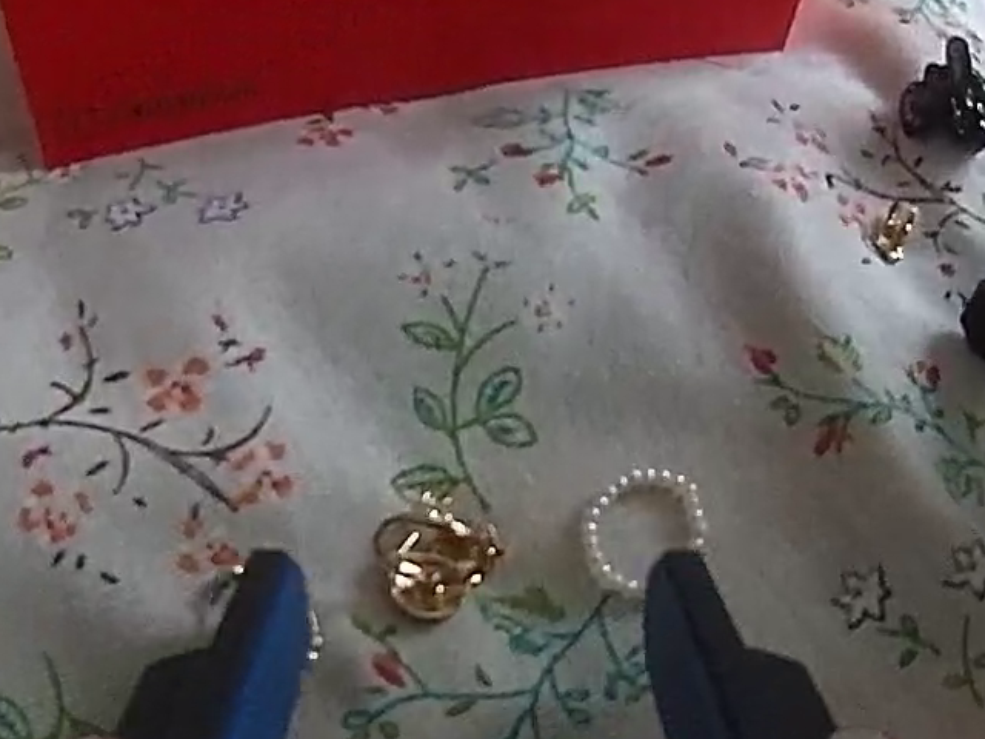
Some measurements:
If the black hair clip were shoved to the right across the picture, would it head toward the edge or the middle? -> The edge
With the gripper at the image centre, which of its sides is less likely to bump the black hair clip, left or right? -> Left
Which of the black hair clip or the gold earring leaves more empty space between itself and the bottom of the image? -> The black hair clip
